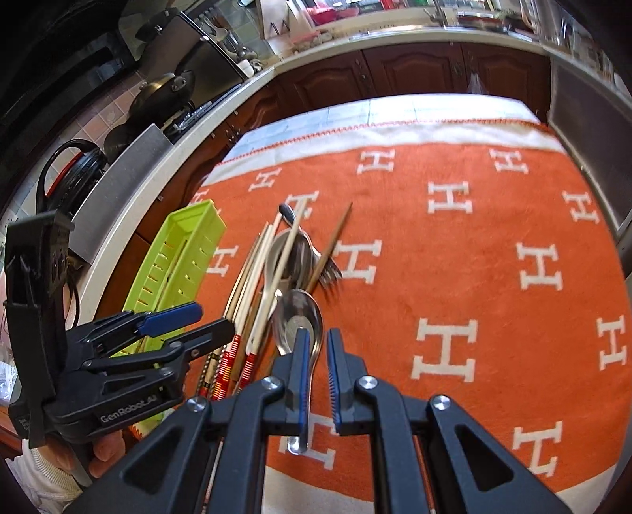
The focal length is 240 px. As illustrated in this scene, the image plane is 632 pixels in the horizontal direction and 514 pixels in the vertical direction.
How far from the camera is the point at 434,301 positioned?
6.63 inches

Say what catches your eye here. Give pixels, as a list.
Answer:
- lone steel spoon (297, 324)

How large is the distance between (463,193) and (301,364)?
0.224 m

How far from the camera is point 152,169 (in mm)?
429

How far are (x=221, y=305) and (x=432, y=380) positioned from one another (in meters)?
0.220

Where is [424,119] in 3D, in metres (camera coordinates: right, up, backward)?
(0.169, 0.242, -0.297)

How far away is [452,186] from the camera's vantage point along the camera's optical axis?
21.4 cm

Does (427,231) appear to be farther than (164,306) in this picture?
No

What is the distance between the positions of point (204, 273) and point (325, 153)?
0.242 meters

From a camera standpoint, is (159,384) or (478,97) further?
(478,97)

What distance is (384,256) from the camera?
20.5 centimetres

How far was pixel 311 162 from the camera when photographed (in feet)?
1.074

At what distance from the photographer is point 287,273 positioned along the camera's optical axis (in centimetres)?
20.9

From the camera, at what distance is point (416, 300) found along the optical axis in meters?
0.176

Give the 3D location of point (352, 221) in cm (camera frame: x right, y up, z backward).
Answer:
(3.7, 5.2, -24.1)

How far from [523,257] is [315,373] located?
0.201 metres

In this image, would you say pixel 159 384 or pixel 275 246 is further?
pixel 275 246

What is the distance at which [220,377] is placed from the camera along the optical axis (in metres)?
0.200
